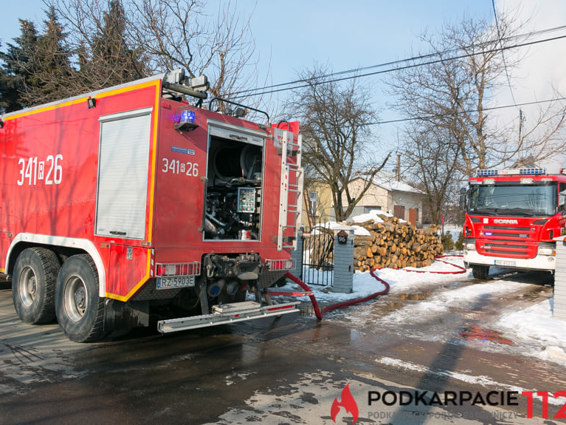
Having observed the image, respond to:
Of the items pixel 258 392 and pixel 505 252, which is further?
pixel 505 252

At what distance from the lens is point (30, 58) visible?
17235mm

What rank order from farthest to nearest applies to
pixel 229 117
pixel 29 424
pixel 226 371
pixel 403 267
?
pixel 403 267 → pixel 229 117 → pixel 226 371 → pixel 29 424

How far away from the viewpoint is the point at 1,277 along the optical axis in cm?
1172

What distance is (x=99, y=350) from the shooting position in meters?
6.07

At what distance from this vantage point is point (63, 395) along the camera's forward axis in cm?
448

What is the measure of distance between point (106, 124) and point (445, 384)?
531cm

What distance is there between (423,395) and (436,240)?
15.3 metres

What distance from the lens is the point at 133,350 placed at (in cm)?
618

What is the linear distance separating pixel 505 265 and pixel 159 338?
10211 mm

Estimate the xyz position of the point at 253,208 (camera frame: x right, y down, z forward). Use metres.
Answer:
(-0.44, -0.07, 6.99)

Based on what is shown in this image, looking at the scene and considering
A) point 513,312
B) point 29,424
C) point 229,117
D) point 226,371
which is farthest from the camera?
point 513,312

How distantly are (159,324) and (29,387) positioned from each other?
1427mm

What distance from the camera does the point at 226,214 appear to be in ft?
23.6

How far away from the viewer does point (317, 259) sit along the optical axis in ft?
48.3

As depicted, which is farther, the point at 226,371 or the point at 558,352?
the point at 558,352

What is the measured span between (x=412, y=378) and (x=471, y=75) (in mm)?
22176

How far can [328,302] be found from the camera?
10.1 meters

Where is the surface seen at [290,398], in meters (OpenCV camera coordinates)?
(0.07, 1.86, 4.67)

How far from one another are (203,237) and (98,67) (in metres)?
9.43

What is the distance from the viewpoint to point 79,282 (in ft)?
21.3

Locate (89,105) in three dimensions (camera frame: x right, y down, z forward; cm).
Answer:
(-269, -149, 642)

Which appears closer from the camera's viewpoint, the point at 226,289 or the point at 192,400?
the point at 192,400
